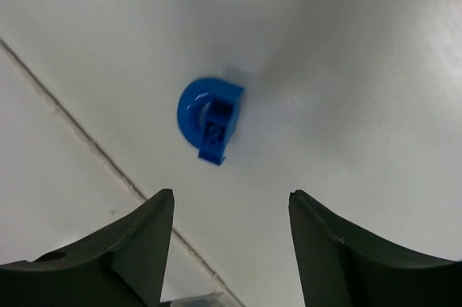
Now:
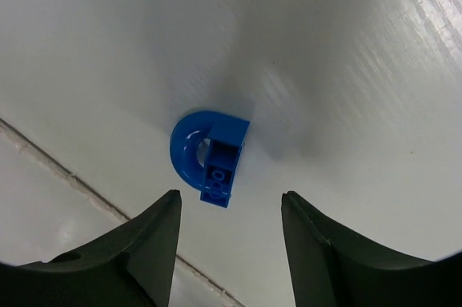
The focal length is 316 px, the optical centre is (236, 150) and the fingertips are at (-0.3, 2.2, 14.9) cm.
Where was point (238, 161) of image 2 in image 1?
[232, 118]
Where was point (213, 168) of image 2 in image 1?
[210, 125]
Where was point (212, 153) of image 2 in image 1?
[211, 110]
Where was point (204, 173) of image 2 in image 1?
[203, 132]
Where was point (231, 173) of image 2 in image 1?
[225, 128]
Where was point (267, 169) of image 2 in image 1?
[264, 136]
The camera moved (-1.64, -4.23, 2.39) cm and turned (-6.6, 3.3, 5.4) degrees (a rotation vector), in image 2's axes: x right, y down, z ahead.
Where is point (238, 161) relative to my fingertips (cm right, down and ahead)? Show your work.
In image 1: (232, 118)
Lens distortion: small
With the camera's turn undone = (232, 118) rotated by (6.6, -3.3, -5.4) degrees = (209, 82)
Disparity in y = 82 - 161 = -79 px
Pixels from centre = 82 - 150 = -68 px
Depth = (focal length * move down - pixels from centre * move ahead) / disparity = (316 * (-4.23) - (-68) * 2.39) / (-79) = (-1336.68 - (-162.52)) / (-79) = -1174.16 / (-79) = 14.9 cm
Right of the camera = (x - centre x) * depth / focal length = (238 - 236) * 14.9 / 316 = 0.1 cm
Down from the camera = (y - centre y) * depth / focal length = (161 - 150) * 14.9 / 316 = 0.5 cm
Offset = (right, down, depth) - fingertips = (0.1, 0.5, 14.9) - (-0.3, 2.2, 14.9) = (0.4, -1.7, 0.0) cm
Would closing now pinch that exact spot? maybe
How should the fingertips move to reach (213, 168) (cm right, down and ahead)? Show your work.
In image 1: (210, 125)
Lens distortion: small
With the camera's turn undone = (210, 125) rotated by (6.6, -3.3, -5.4) degrees = (187, 91)
Disparity in y = 91 - 168 = -77 px
Pixels from centre = 91 - 150 = -59 px
Depth = (focal length * move down - pixels from centre * move ahead) / disparity = (316 * (-4.23) - (-59) * 2.39) / (-77) = (-1336.68 - (-141.01)) / (-77) = -1195.67 / (-77) = 15.5 cm
Right of the camera = (x - centre x) * depth / focal length = (213 - 236) * 15.5 / 316 = -1.1 cm
Down from the camera = (y - centre y) * depth / focal length = (168 - 150) * 15.5 / 316 = 0.9 cm
Offset = (right, down, depth) - fingertips = (-1.1, 0.9, 15.5) - (-0.3, 2.2, 14.9) = (-0.8, -1.3, 0.6) cm
Would closing now pinch that exact spot? maybe
